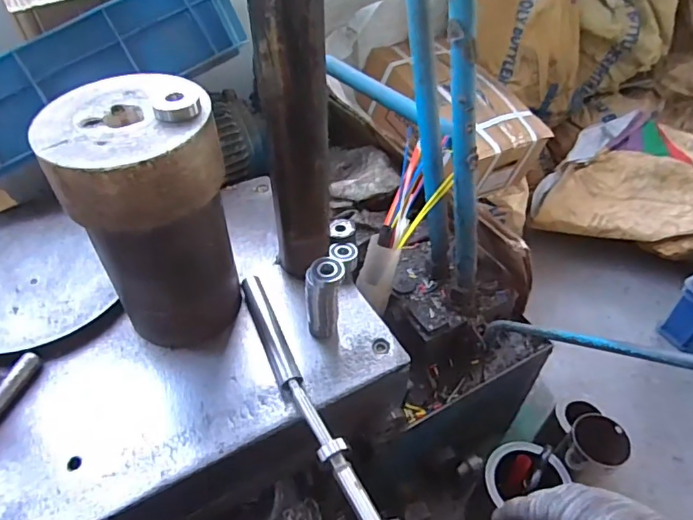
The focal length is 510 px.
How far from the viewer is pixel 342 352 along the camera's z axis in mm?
566

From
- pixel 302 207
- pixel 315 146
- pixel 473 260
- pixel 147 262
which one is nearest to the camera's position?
pixel 147 262

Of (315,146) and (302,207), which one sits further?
(302,207)

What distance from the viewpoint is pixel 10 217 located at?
2.250 ft

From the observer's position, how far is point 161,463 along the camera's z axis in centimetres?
47.5

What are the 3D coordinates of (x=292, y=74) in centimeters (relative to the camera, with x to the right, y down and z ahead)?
(-4.8, -16.3, 44.8)

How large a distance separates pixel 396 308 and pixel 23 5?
24.30 inches

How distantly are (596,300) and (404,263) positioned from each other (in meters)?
0.67

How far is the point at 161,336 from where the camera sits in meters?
0.56

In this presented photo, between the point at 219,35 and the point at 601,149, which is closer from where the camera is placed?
the point at 219,35

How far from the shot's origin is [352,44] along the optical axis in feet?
3.80

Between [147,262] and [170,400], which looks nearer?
[147,262]

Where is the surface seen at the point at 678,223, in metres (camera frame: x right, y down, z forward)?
(0.728, -0.079, 1.161)

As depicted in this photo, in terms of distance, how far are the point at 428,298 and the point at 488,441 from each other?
38.0cm

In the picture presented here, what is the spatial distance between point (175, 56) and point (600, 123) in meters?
1.12

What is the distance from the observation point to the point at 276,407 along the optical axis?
51.6cm

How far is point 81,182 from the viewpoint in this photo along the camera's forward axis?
0.38m

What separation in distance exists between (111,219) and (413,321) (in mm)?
425

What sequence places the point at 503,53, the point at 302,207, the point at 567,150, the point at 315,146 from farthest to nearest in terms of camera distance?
the point at 567,150, the point at 503,53, the point at 302,207, the point at 315,146

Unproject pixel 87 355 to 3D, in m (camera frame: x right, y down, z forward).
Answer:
(-0.290, 0.106, 0.558)

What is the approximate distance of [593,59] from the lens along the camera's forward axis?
51.72 inches

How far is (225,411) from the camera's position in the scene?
1.667ft

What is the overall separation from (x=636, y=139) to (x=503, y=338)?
807 mm
